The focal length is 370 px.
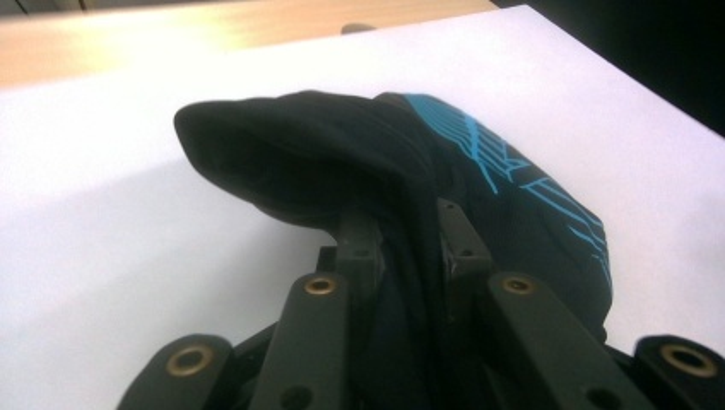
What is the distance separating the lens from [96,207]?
0.168m

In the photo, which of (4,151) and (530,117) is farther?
(530,117)

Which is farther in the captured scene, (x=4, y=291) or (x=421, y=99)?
(x=421, y=99)

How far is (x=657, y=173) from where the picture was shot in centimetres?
30.9

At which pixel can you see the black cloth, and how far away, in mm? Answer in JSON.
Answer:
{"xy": [342, 163], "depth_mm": 105}

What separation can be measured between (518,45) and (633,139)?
0.480 ft

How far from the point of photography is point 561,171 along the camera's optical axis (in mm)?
276

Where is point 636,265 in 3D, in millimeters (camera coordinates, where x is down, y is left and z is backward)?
(39, -176, -237)

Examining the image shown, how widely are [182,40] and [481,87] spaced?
0.244 meters

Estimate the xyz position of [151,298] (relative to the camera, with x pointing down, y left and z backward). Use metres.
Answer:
(0.038, 0.087, -0.151)

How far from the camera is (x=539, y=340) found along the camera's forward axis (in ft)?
0.186

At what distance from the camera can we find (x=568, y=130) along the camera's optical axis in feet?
1.028

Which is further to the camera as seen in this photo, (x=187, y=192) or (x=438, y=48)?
(x=438, y=48)

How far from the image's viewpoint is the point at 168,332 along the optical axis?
145mm

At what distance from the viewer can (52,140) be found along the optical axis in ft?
0.596

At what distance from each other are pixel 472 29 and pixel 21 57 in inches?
14.61

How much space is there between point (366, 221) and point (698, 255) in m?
0.288

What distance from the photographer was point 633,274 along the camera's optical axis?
0.758 ft
